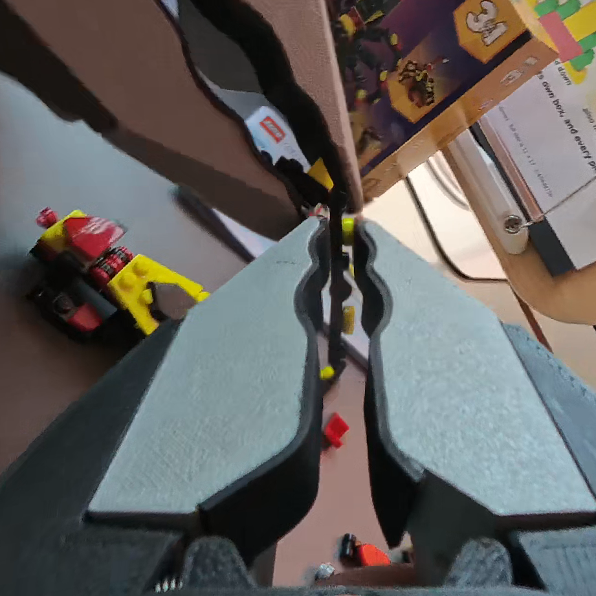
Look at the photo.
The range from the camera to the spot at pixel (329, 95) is 13.6 cm.
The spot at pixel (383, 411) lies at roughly 7.8 cm from the camera.
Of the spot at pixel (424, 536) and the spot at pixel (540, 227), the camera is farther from the spot at pixel (540, 227).
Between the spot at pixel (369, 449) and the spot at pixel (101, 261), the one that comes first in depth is the spot at pixel (369, 449).
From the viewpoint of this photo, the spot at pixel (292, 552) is 19.3 cm away.
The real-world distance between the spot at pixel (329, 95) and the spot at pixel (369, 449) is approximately 9.4 cm.
